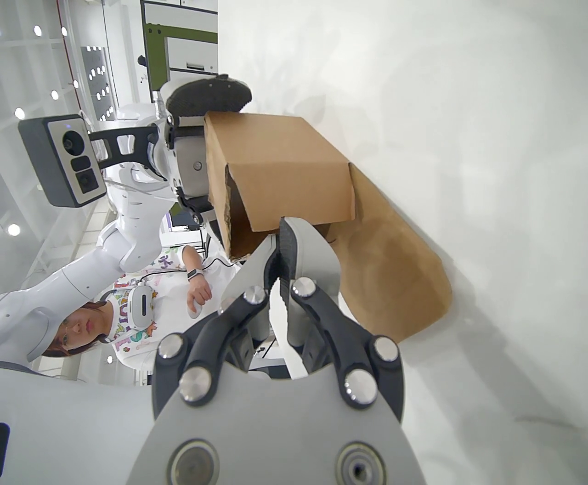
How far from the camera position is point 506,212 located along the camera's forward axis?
0.069 m

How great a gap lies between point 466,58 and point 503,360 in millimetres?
111

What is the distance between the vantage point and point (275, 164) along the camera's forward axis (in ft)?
0.411

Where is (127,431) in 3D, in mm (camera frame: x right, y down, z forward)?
(-262, 326, 315)

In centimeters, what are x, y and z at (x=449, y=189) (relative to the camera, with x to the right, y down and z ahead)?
(6.5, -1.6, 8.6)

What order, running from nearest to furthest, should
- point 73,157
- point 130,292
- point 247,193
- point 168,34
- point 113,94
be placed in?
point 247,193, point 73,157, point 168,34, point 130,292, point 113,94

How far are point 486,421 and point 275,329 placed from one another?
32.0 cm

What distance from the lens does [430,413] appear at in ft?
0.344

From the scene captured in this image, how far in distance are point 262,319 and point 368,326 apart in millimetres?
93

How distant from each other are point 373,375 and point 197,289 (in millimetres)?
842

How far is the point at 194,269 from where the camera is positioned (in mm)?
852

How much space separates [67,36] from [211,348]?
7271 millimetres

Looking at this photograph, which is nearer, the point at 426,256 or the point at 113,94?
the point at 426,256

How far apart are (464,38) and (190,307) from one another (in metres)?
0.899

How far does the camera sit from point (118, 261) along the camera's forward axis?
464 millimetres

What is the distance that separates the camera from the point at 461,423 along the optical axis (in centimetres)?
8.9

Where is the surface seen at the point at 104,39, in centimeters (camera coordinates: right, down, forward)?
(-387.2, -395.2, 414.5)

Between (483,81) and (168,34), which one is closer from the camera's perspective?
(483,81)

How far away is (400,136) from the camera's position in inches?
4.10

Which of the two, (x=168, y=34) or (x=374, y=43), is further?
(x=168, y=34)

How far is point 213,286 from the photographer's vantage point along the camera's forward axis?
0.840 metres

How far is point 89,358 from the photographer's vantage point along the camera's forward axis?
12.132ft

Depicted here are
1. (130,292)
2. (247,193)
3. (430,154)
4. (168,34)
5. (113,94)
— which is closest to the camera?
(430,154)
